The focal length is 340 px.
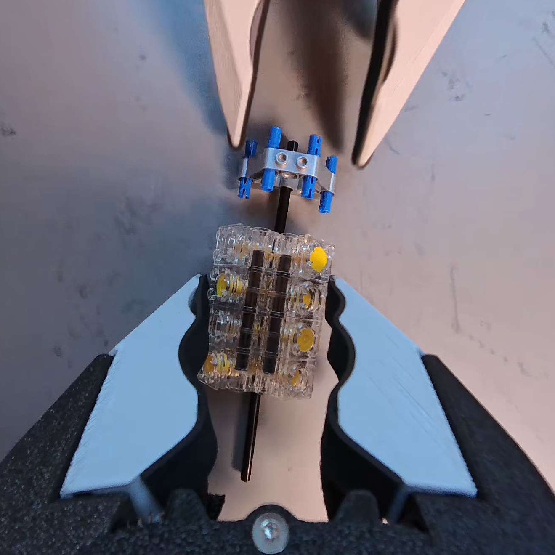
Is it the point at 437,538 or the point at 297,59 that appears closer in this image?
the point at 437,538

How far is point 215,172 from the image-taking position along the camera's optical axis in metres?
0.161

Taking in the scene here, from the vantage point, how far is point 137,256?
155 mm

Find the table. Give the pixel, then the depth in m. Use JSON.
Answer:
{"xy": [41, 130], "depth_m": 0.157}

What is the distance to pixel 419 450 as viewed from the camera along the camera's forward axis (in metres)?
0.065

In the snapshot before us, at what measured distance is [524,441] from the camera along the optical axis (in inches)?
6.17

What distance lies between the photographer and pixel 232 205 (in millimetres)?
160

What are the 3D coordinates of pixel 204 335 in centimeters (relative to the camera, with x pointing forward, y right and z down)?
(11.2, -2.5, 2.0)

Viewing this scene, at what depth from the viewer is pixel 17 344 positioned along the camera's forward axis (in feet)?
0.482

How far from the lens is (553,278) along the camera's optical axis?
16.6cm

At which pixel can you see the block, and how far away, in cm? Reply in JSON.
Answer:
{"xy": [266, 311], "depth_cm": 13.5}

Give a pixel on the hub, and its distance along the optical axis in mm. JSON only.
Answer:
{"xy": [288, 169], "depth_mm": 137}

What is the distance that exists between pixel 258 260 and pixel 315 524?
10.0 cm

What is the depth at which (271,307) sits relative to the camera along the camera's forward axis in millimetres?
136

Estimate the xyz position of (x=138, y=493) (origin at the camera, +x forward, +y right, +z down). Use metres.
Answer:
(0.057, -0.026, 0.040)

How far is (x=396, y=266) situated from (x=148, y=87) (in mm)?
139

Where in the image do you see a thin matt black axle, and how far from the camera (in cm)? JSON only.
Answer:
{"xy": [251, 436], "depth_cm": 14.4}

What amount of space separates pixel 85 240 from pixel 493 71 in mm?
205

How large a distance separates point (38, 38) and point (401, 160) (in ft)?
0.563
